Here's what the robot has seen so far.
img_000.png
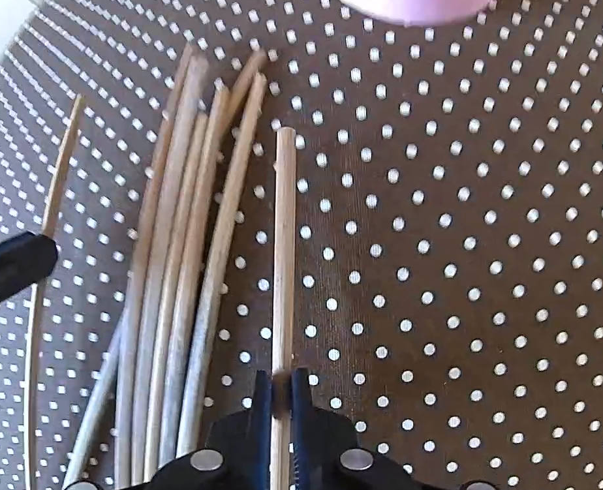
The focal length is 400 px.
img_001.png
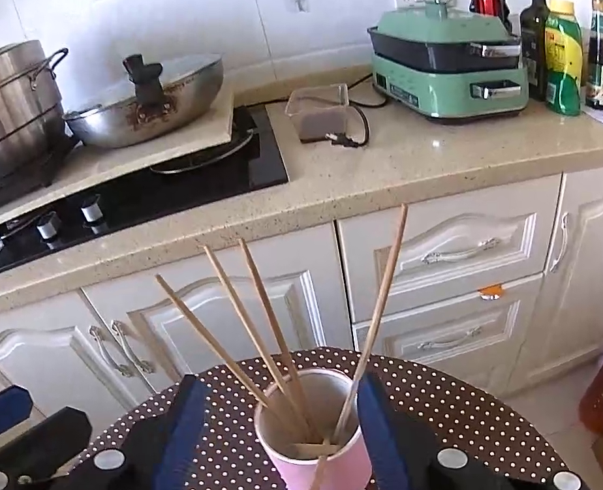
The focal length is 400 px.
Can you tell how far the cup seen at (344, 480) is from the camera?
Estimated at 26.4 centimetres.

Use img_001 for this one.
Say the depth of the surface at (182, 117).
Roughly 63.0 centimetres.

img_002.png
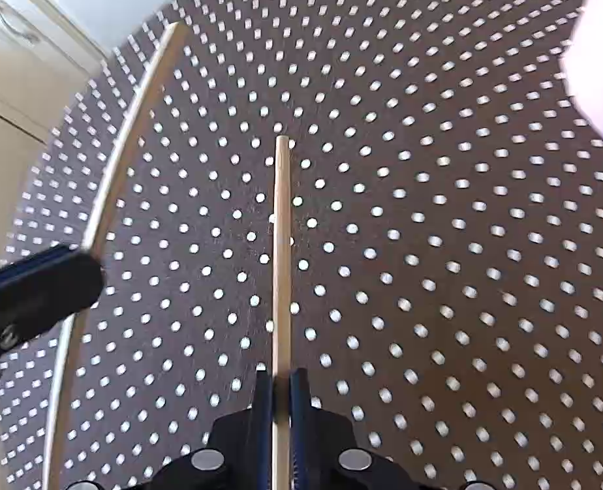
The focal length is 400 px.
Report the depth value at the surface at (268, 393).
It's roughly 10.1 centimetres from the lens.

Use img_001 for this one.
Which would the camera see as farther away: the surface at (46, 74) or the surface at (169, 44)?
The surface at (169, 44) is farther.

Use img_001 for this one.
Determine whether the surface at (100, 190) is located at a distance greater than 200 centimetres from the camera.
no

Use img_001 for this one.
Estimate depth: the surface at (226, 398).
Approximately 40.8 centimetres.

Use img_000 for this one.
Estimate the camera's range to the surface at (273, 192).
The surface at (273, 192) sits about 12.5 centimetres away.

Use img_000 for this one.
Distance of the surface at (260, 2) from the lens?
It's 13.6 centimetres away.

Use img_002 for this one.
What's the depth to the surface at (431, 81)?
16.9 centimetres from the camera.

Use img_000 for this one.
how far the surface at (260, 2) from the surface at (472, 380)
About 14.9 centimetres, straight-line.

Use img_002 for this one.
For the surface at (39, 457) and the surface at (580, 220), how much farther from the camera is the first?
Around 3.0 centimetres, I think.

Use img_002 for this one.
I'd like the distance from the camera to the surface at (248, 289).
Close to 16.4 centimetres.

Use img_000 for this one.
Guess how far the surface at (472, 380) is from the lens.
10.0 centimetres, roughly.

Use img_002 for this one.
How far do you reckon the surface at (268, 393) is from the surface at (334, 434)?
Best guess: 2.4 centimetres.

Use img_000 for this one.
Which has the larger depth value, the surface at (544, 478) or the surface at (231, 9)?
The surface at (231, 9) is further.

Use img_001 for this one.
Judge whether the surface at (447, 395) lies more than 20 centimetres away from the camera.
yes

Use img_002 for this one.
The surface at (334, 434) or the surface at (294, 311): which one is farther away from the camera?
It would be the surface at (294, 311).

